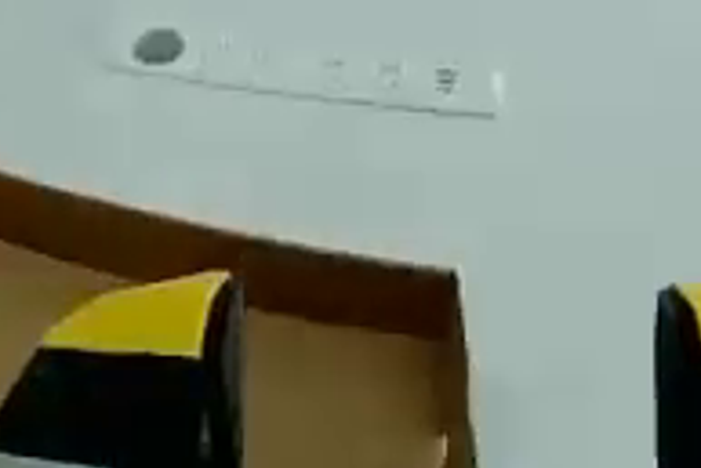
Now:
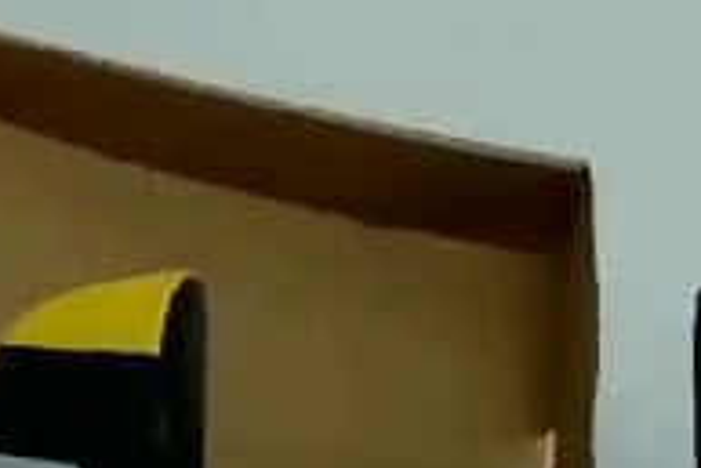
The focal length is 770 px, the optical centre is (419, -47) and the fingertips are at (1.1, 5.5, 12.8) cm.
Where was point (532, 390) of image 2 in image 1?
[425, 413]
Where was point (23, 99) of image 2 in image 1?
[43, 231]
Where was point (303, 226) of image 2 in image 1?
[261, 321]
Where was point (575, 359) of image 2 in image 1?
[455, 395]
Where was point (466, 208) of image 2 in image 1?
[373, 306]
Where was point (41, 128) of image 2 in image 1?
[54, 253]
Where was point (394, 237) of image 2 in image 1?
[321, 329]
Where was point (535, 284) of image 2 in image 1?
[423, 355]
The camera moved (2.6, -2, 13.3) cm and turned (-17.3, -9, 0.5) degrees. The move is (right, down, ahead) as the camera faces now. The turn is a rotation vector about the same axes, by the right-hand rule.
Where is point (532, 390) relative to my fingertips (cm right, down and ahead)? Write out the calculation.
In image 1: (425, 413)
Lens distortion: too large to triangulate
Estimated depth ≈ 19.8 cm
Right of the camera ≈ 3.3 cm
Down from the camera ≈ 12.8 cm
Offset = (right, down, depth) - fingertips = (3.3, 12.8, 19.8) - (1.1, 5.5, 12.8) = (2.2, 7.3, 7.0) cm
Between the fingers? no
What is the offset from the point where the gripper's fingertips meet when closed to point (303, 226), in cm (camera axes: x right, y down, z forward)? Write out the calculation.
In image 1: (261, 321)
Lens distortion: too large to triangulate
Estimated depth ≈ 23.6 cm
Right of the camera ≈ -3.8 cm
Down from the camera ≈ 8.9 cm
Offset = (right, down, depth) - fingertips = (-3.8, 8.9, 23.6) - (1.1, 5.5, 12.8) = (-4.9, 3.4, 10.8) cm
Between the fingers? no
